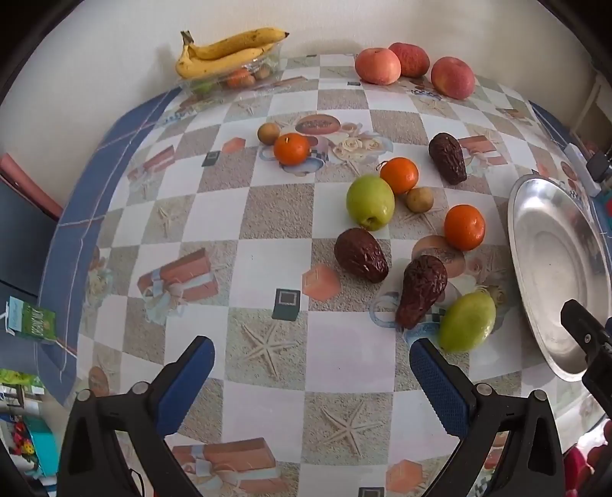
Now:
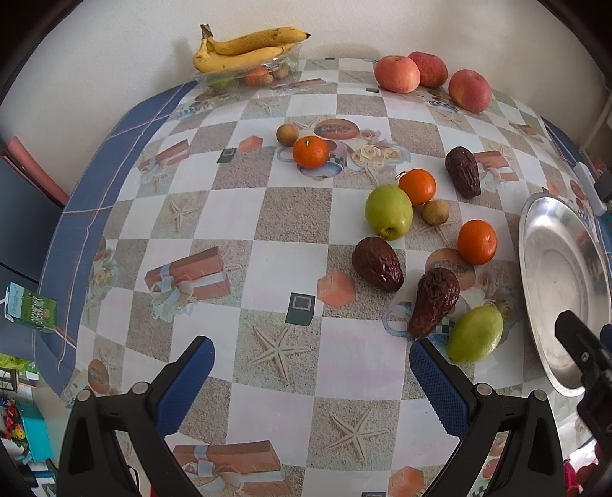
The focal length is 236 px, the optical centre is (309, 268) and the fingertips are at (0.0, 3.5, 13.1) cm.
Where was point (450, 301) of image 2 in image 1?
[437, 288]
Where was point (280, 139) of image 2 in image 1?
[261, 138]
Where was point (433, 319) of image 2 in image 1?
[420, 308]
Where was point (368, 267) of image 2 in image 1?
[350, 258]
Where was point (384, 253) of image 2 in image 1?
[366, 243]
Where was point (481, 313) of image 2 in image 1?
[472, 300]
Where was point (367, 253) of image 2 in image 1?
[348, 244]
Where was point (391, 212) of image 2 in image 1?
[370, 202]
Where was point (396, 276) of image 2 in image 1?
[379, 266]
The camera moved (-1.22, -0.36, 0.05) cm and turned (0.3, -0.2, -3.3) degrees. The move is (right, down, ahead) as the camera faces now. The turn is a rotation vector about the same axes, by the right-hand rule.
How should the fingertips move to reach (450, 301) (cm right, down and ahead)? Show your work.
In image 1: (437, 288)
Lens distortion: too large to triangulate
Depth ≈ 14.7 cm
Right of the camera ≈ 10.2 cm
Down from the camera ≈ 2.3 cm
Offset = (right, down, depth) - fingertips = (10.2, 2.3, 14.7) - (0.0, 3.5, 13.1) = (10.2, -1.2, 1.6) cm
Between the fingers? no
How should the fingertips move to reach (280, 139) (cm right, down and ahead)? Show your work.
In image 1: (261, 138)
Lens distortion: too large to triangulate
Depth ≈ 23.3 cm
Right of the camera ≈ -3.3 cm
Down from the camera ≈ -14.5 cm
Offset = (right, down, depth) - fingertips = (-3.3, -14.5, 23.3) - (0.0, 3.5, 13.1) = (-3.3, -18.0, 10.2) cm
Between the fingers? no
